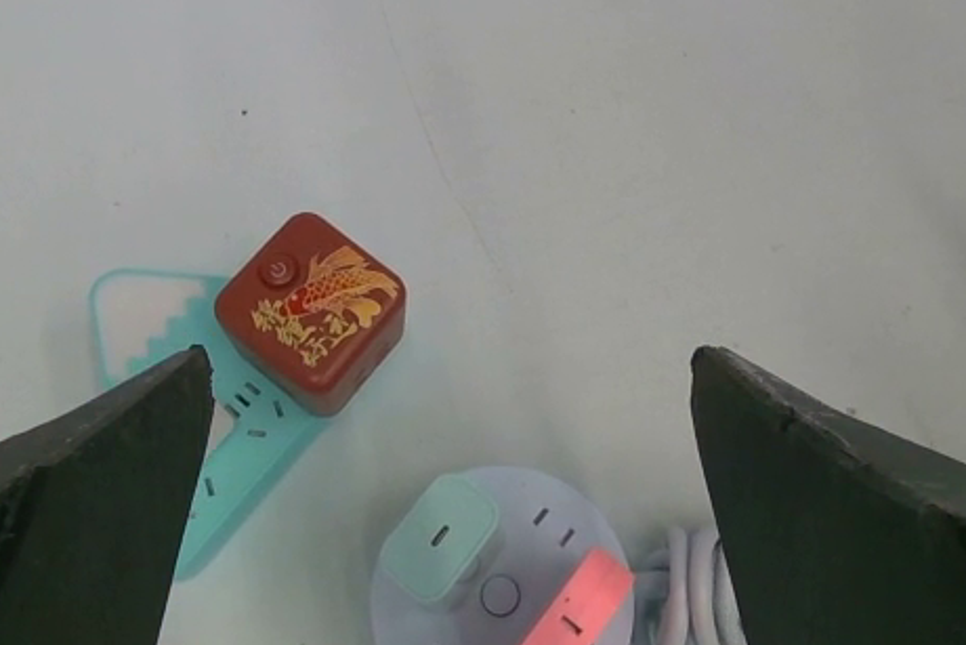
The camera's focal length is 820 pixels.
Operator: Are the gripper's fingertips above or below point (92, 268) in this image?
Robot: Below.
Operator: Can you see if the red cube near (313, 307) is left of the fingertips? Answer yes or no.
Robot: Yes.
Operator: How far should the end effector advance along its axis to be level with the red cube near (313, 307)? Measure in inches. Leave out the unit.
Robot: 4.0
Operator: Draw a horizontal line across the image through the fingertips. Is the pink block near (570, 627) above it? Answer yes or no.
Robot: No.
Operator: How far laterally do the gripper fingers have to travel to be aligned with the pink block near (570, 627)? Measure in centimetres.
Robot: right: 3.6
